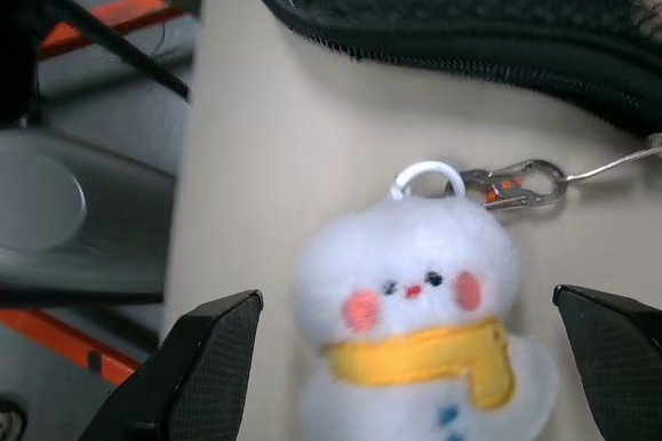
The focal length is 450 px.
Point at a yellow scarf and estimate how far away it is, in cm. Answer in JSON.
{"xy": [419, 335], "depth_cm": 10.3}
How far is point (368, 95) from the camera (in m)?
0.146
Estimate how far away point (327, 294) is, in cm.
11.0
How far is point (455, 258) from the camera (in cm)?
10.5
